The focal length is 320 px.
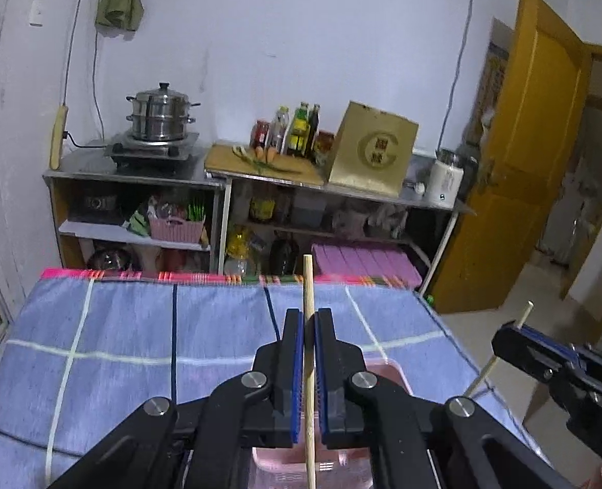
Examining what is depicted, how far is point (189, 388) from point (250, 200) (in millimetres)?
1167

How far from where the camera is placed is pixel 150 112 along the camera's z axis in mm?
1012

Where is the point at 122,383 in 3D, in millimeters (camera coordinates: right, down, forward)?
(-234, 182, 334)

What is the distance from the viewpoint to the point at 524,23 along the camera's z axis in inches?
36.17

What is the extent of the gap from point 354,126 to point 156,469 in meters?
1.152

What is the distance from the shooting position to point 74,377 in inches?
12.29

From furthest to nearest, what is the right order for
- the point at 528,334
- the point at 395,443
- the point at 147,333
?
the point at 147,333
the point at 528,334
the point at 395,443

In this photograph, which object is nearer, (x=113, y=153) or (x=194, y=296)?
(x=194, y=296)

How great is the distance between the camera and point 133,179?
96.8 centimetres

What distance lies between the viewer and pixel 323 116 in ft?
4.761

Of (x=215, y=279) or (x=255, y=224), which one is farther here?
(x=255, y=224)

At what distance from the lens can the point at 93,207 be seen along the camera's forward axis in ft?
3.592

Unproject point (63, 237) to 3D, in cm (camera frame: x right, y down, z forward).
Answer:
(-102.0, -2.1, 106.2)

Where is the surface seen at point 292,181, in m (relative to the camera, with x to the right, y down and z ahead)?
(-0.032, -0.225, 1.102)

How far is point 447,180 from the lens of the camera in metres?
1.221

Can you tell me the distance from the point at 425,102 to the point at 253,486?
1.746 metres

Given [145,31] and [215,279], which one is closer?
[215,279]

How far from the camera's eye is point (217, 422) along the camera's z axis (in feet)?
0.209

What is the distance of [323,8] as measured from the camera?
46.34 inches

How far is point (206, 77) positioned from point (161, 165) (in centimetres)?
55.3

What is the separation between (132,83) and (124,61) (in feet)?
0.413

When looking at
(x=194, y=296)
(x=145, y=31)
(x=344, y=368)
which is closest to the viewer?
(x=344, y=368)

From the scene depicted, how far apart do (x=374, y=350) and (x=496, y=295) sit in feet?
6.090
